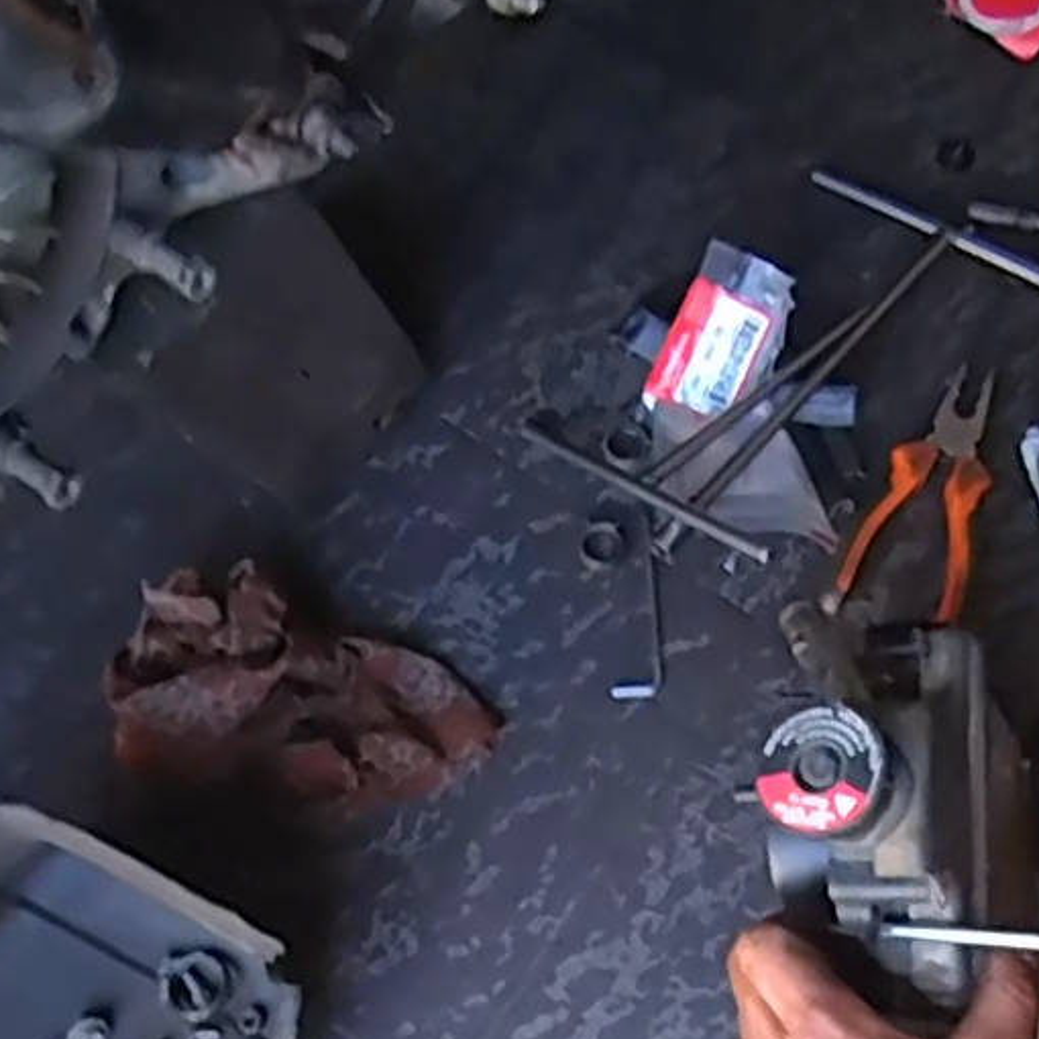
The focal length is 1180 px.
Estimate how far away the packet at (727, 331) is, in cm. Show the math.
Edges: (764, 259), (691, 416)
Actual span ≈ 9.8 cm
Apparent span = √((764 - 691)² + (416 - 259)²) = 173 px
Depth = focal length · actual span / apparent span = 1180 · 9.8 / 173 = 66.8 cm
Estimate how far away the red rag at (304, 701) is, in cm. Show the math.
Edges: (118, 650), (499, 734)
Actual span ≈ 19.9 cm
Apparent span = √((499 - 118)² + (734 - 650)²) = 390 px
Depth = focal length · actual span / apparent span = 1180 · 19.9 / 390 = 60.2 cm
